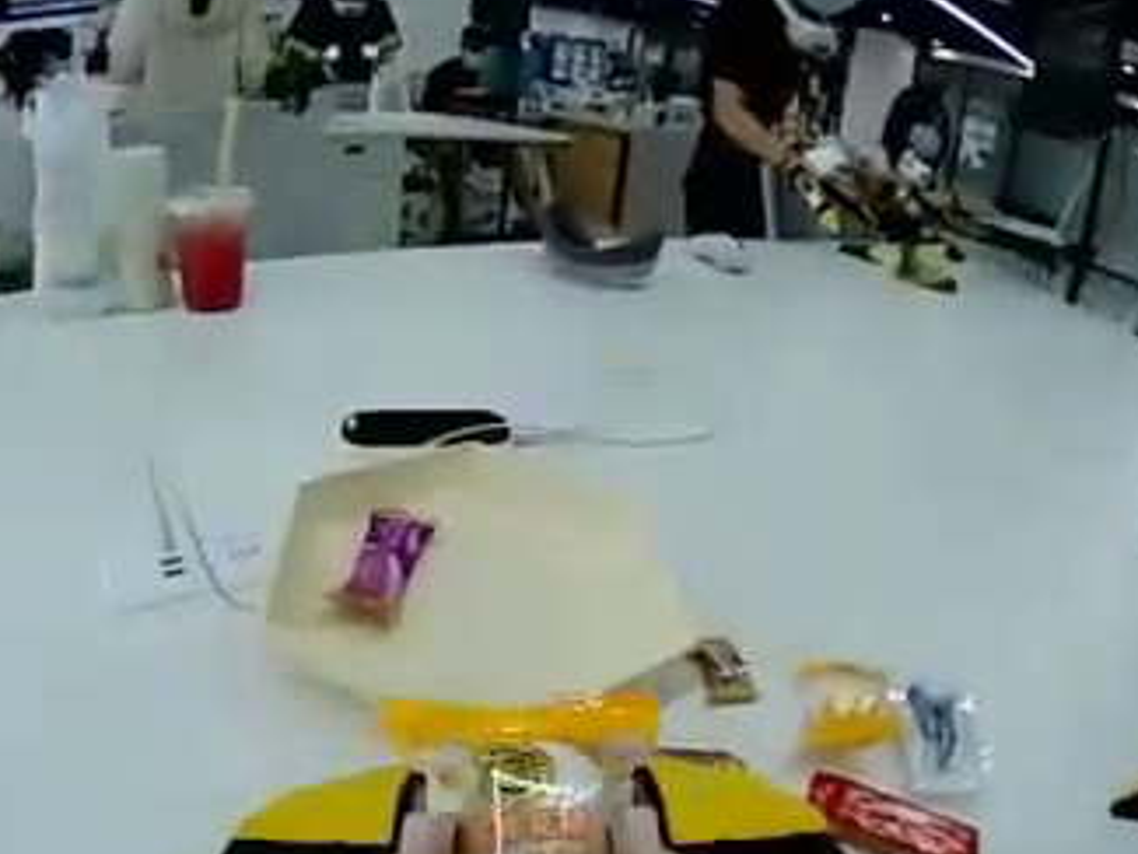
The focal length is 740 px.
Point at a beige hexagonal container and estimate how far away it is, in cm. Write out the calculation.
Pixel: (540, 600)
Edges: (274, 575), (670, 575)
Apparent size = 670 - 274 = 396 px
True size ≈ 19.6 cm
Depth = focal length * true size / apparent size = 740 * 19.6 / 396 = 36.6 cm
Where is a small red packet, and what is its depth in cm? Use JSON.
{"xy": [877, 820], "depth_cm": 24.7}
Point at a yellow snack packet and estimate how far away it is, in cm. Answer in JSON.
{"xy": [533, 778], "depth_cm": 11.8}
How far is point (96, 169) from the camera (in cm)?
62.7
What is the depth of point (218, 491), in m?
0.442
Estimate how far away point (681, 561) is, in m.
0.427
